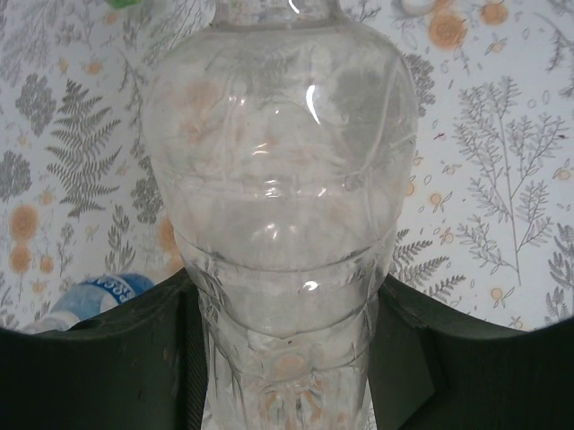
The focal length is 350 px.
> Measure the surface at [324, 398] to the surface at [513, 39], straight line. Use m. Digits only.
0.33
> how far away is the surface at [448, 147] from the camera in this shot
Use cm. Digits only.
30
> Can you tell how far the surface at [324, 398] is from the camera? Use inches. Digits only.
3
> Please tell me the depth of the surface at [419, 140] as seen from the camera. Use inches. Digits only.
12
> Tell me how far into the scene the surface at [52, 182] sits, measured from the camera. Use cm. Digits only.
39
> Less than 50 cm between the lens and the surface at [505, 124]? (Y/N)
Y
